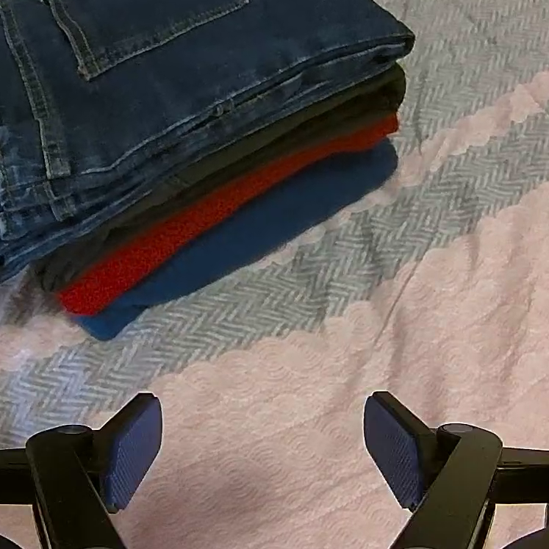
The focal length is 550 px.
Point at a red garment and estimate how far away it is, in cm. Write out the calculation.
Location: (138, 258)
Edge pixels: (63, 307), (351, 133)
Apparent size = √((351 − 63)² + (307 − 133)²) = 336 px
True size ≈ 23.4 cm
Distance from the camera = focal length × true size ÷ apparent size = 550 × 23.4 ÷ 336 = 38.3 cm
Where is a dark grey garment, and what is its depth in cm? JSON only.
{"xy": [375, 99], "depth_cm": 34.4}
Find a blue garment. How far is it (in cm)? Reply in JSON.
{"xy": [48, 102], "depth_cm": 28.4}
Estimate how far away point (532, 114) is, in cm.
43.9
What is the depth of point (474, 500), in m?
0.07
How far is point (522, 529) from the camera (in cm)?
29.9
